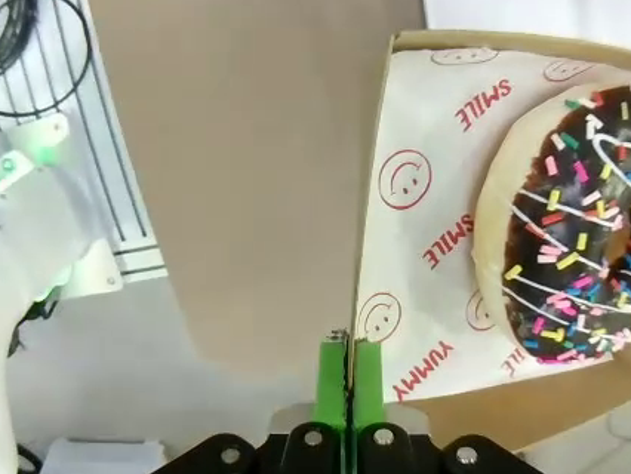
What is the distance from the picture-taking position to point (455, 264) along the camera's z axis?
0.615 feet

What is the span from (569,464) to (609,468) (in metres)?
0.27

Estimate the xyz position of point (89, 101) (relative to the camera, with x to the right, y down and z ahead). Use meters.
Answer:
(-0.261, -0.156, 0.573)

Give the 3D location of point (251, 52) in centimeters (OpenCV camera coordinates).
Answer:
(-5.4, -15.2, 42.6)

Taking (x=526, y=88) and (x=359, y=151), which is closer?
(x=526, y=88)

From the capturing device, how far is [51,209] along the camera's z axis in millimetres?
565

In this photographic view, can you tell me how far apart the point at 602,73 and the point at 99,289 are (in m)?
0.64

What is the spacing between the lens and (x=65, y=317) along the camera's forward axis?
160.1cm

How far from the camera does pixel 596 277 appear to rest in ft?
0.55

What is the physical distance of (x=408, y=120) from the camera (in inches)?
6.48

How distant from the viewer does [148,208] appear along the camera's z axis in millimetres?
484

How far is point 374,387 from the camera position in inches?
5.06

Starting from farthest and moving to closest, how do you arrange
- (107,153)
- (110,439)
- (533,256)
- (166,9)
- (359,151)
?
(110,439)
(107,153)
(359,151)
(166,9)
(533,256)

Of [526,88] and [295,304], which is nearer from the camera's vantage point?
[526,88]

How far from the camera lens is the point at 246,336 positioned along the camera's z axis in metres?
0.55

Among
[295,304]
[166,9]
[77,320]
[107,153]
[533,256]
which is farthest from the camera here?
[77,320]

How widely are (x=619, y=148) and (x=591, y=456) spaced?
2.33 meters

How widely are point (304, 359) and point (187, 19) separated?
0.36m

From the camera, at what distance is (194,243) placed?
503mm

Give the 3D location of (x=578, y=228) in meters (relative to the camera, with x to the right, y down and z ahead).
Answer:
(0.085, -0.002, 0.161)

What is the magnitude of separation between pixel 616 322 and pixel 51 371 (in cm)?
188.6

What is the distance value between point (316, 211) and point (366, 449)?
1.289ft

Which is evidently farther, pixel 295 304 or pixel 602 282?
pixel 295 304
